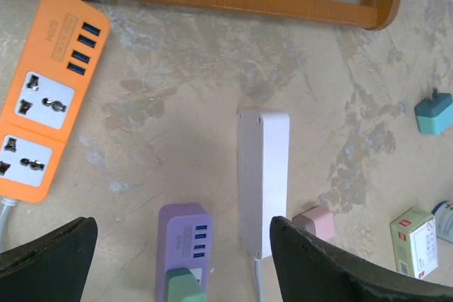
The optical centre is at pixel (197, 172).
Starting at the gripper's fingertips, how far do you go along each camera axis (x right, y down, z forward) to get to the teal plug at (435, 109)? Answer in inches as x, y, z. -> (13.0, -4.3, 10.1)
Please report the offset of the green adapter from the fingertips as a signed x, y, z triple in inches along the camera axes x right, y down, z forward. -> (-0.1, 3.4, 4.7)
